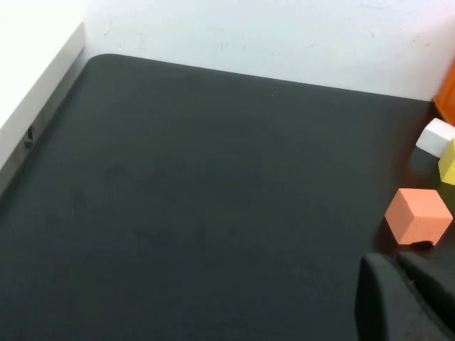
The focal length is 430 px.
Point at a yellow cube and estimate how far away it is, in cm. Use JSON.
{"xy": [446, 163], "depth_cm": 47.0}
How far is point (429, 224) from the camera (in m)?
0.37
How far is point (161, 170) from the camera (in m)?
0.42
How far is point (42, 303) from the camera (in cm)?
29.9
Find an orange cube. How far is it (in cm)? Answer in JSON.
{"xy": [417, 214], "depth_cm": 36.7}
